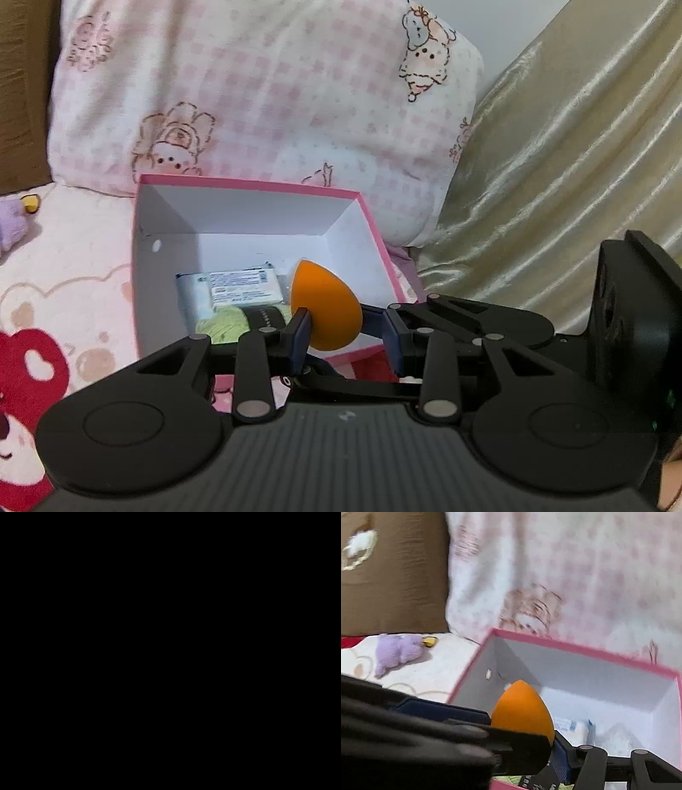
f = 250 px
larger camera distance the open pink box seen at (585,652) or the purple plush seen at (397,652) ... purple plush
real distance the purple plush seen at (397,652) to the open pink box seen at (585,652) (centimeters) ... 33.3
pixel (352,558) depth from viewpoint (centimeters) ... 45.9
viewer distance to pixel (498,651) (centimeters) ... 38.3
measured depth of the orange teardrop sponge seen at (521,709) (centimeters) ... 12.4
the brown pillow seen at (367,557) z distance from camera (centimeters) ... 44.5
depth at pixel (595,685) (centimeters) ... 36.7
